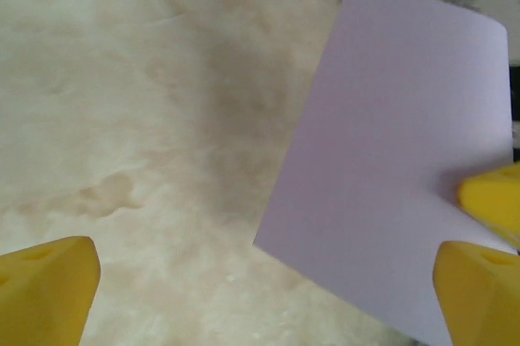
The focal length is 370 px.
the paper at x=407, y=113 left/right from fingers (metres; use signs: + is left) = -0.085
the paper distance along gripper axis (metres) = 0.132
